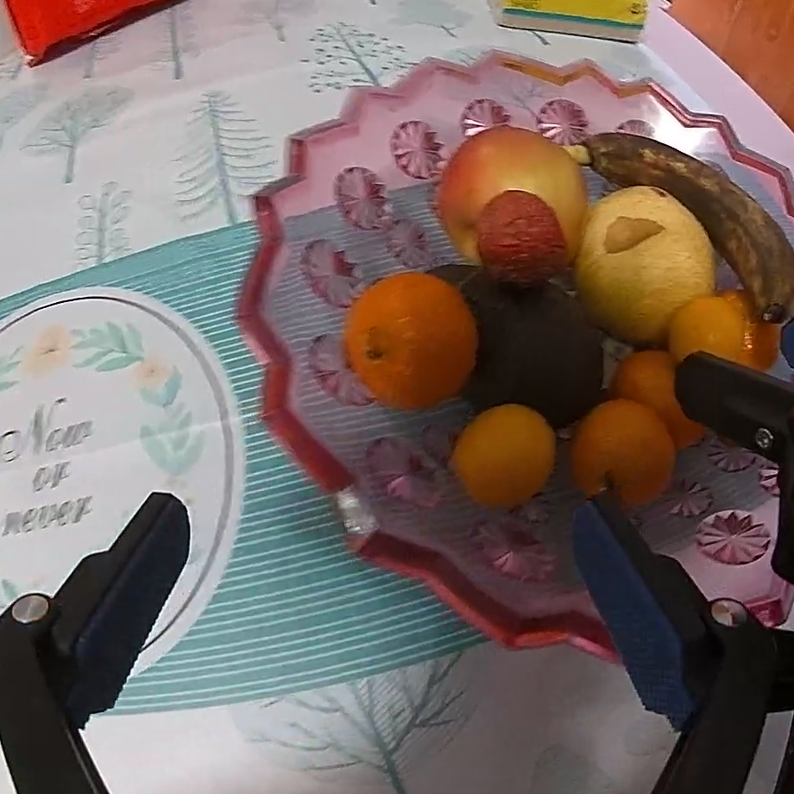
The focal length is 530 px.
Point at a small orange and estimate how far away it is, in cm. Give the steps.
Pixel: (408, 331)
Edge pixels: (384, 278), (438, 401)
Span in pixels = √((438 − 384)² + (401 − 278)²) = 134 px
Actual span ≈ 4.2 cm
Distance = focal length × actual span ÷ span in pixels = 530 × 4.2 ÷ 134 = 16.6 cm
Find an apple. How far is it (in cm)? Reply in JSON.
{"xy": [499, 160], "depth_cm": 18.9}
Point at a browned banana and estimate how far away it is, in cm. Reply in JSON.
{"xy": [748, 238], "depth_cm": 17.6}
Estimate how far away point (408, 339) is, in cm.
15.8
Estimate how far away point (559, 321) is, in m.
0.178
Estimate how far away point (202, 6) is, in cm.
42.2
